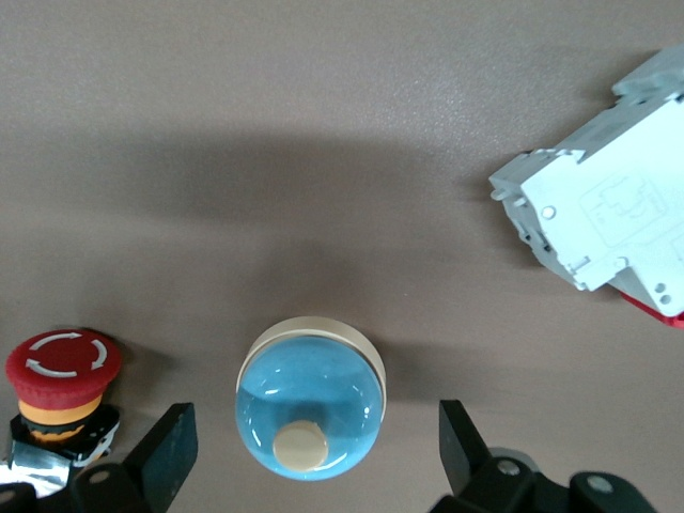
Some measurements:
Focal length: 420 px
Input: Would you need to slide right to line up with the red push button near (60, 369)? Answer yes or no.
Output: no
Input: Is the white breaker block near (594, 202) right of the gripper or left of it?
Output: Pretty sure it's right.
